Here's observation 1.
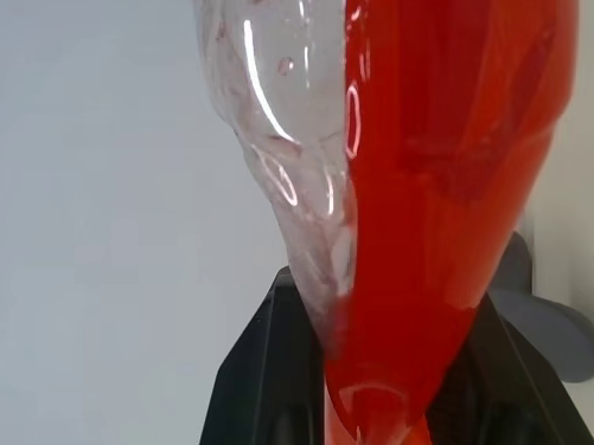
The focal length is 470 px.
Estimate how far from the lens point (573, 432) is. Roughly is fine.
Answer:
0.06 m
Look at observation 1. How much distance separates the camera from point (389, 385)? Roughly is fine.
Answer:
0.07 m
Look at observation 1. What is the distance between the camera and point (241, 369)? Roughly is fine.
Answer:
0.06 m
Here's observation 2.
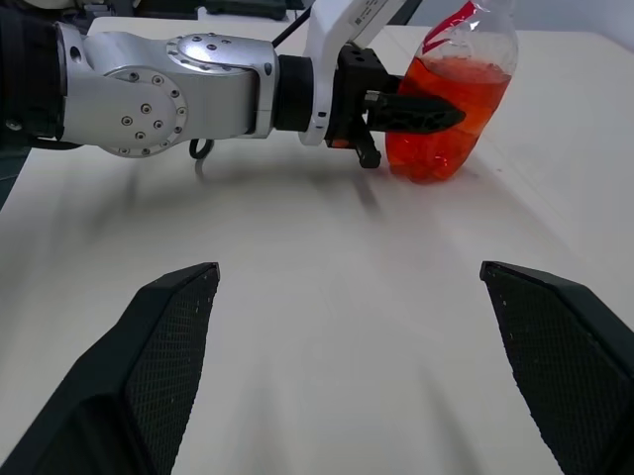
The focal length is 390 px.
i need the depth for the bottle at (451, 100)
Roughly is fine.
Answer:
0.28 m
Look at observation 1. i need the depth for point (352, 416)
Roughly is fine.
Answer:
0.07 m
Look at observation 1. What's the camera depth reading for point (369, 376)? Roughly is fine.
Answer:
0.07 m
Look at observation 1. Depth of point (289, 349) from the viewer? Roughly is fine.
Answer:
0.06 m
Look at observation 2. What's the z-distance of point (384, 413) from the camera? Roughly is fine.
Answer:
0.20 m
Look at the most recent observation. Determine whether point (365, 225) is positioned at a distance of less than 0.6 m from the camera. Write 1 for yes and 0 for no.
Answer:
1
